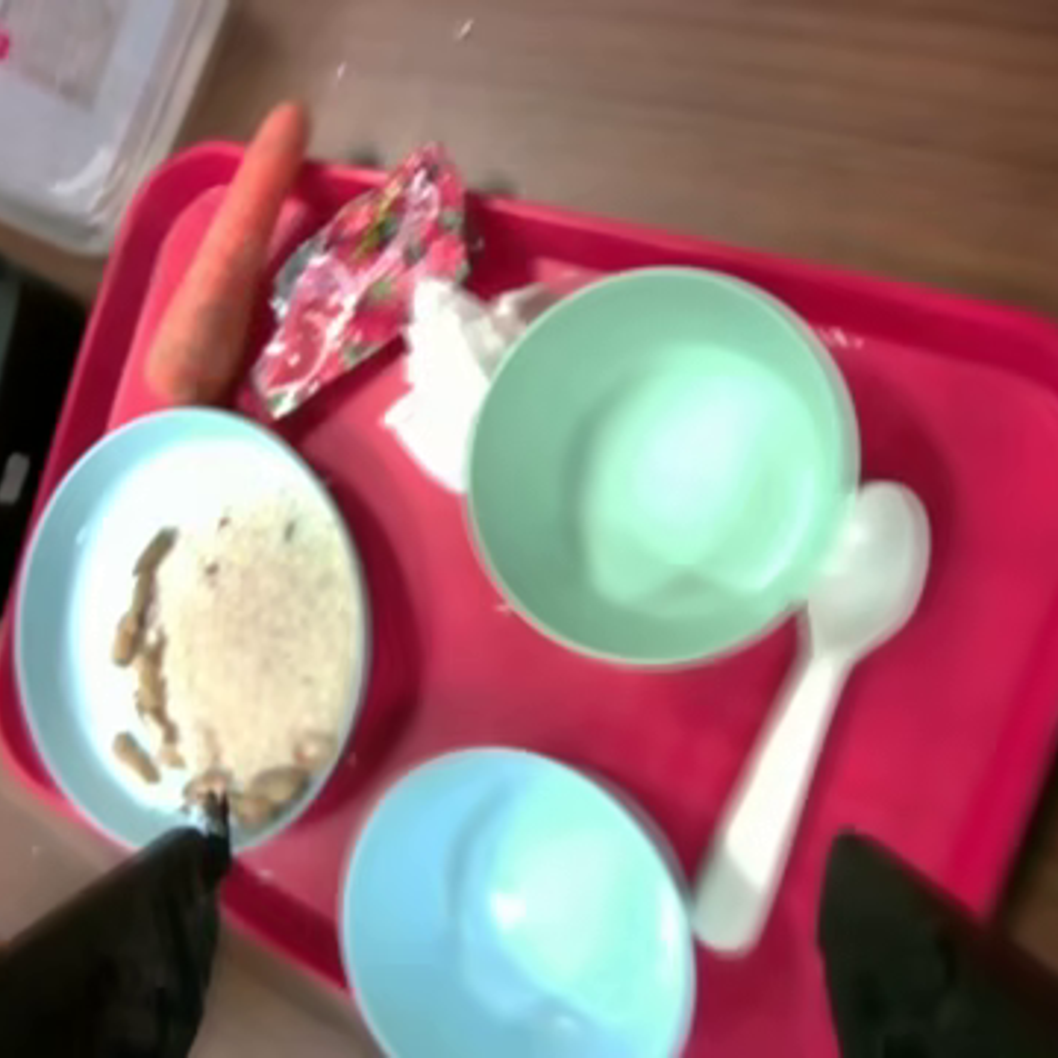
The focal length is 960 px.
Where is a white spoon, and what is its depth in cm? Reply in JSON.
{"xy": [868, 586], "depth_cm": 28.6}
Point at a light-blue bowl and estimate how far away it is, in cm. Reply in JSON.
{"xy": [515, 915], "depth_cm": 33.7}
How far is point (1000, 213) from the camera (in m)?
0.295
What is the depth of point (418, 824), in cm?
32.4
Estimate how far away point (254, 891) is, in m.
0.384
